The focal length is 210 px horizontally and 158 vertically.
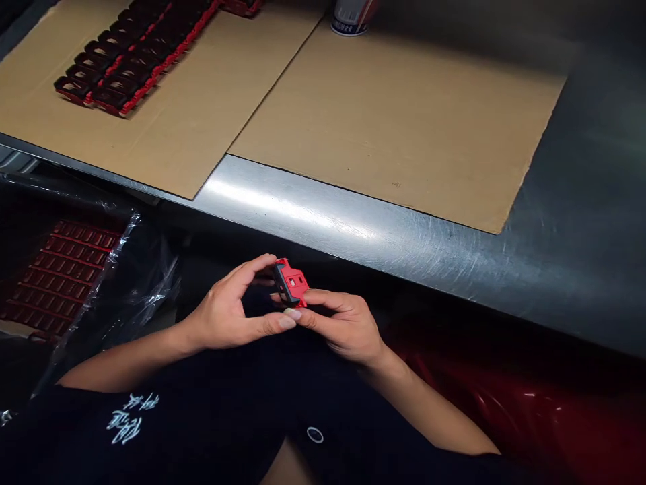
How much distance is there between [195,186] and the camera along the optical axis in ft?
0.871

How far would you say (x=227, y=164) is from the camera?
286 millimetres

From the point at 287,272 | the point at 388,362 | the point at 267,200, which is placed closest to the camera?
the point at 287,272

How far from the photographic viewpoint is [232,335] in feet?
0.588

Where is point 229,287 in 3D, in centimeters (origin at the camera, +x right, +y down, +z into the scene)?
(-9.1, 6.1, 19.8)

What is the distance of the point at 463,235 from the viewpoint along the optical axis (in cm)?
38.5

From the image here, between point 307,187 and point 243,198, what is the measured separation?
0.095 meters

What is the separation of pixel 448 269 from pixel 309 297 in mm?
229

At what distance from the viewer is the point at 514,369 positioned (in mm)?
836

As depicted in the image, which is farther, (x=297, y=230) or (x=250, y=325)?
(x=297, y=230)

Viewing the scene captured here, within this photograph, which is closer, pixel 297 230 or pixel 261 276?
pixel 261 276

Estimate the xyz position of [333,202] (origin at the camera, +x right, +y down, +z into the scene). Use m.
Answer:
(0.012, -0.077, 0.328)

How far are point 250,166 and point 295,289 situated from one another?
24.0cm

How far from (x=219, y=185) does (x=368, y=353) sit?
0.319 meters

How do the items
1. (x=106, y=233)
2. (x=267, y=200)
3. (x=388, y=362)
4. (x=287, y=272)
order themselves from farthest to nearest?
1. (x=106, y=233)
2. (x=267, y=200)
3. (x=388, y=362)
4. (x=287, y=272)

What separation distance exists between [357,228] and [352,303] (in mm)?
142

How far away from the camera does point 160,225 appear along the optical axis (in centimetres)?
40.5

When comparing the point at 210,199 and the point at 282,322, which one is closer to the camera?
the point at 282,322

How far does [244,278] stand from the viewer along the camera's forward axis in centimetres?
20.6

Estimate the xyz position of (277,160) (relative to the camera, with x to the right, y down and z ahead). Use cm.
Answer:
(-6.5, -16.1, 30.9)

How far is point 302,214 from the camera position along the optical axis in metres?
0.313

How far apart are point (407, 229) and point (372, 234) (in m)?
0.051

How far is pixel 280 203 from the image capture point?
30.4cm
